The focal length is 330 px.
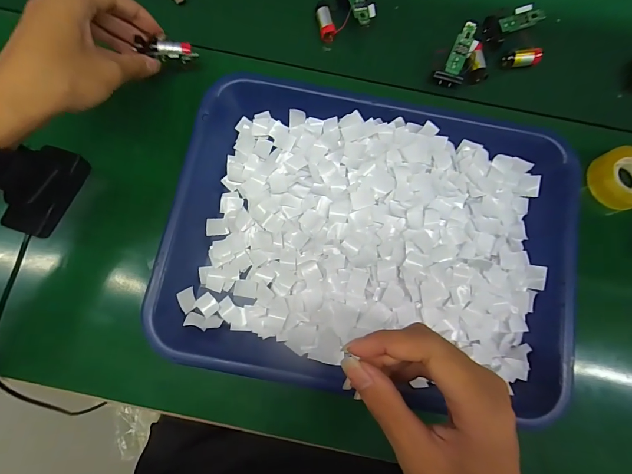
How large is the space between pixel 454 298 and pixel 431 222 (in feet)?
0.214

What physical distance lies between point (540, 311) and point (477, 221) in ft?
0.293

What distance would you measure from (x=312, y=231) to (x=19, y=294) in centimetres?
27.9

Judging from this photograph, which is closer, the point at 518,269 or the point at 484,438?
the point at 484,438

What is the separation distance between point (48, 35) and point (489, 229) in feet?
1.188

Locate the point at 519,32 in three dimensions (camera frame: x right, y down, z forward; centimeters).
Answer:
(20.5, -20.6, 33.6)

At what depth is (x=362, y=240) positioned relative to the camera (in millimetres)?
284

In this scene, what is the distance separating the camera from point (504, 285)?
11.27 inches

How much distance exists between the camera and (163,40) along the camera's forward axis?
30.7 cm

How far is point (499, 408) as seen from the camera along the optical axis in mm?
156

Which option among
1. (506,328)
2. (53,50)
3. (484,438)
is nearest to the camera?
(484,438)

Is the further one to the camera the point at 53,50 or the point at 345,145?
the point at 345,145

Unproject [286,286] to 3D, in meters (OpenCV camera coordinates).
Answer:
(-0.025, 0.043, 0.288)

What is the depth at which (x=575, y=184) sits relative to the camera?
0.284 meters

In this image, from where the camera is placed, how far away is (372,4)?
33.1cm

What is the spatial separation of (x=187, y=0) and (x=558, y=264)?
0.444 meters

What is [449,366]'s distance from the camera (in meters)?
0.165

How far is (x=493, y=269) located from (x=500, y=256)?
0.014 m

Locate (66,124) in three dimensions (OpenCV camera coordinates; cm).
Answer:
(-23.8, -10.8, 31.8)

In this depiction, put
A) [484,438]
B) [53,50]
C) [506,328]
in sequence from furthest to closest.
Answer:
[506,328] → [53,50] → [484,438]

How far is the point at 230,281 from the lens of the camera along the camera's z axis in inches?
11.58

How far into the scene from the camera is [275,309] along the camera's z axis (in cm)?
28.7

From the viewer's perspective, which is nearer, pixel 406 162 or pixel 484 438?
pixel 484 438
